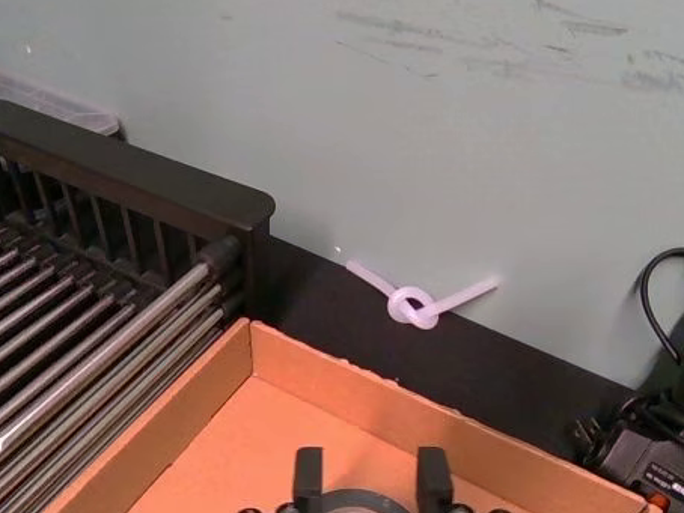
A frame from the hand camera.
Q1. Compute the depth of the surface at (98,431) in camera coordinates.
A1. 9.3 inches.

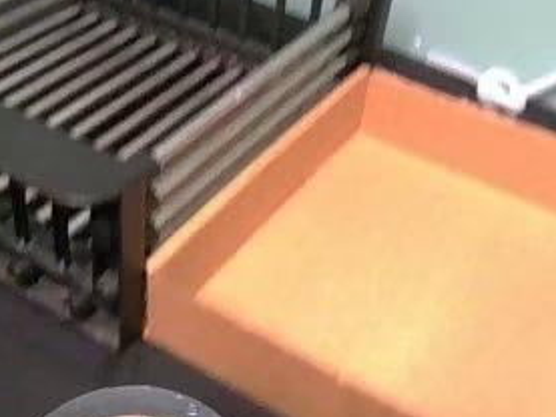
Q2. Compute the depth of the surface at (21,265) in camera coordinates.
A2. 12.8 inches.

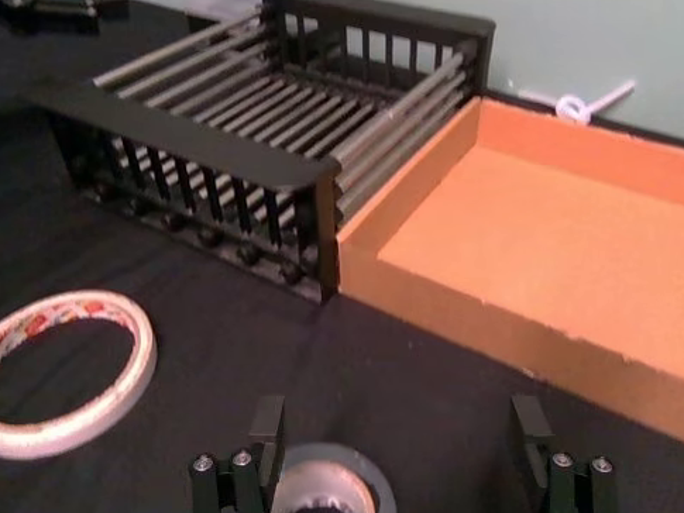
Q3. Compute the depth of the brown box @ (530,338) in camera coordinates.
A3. 10.2 inches.

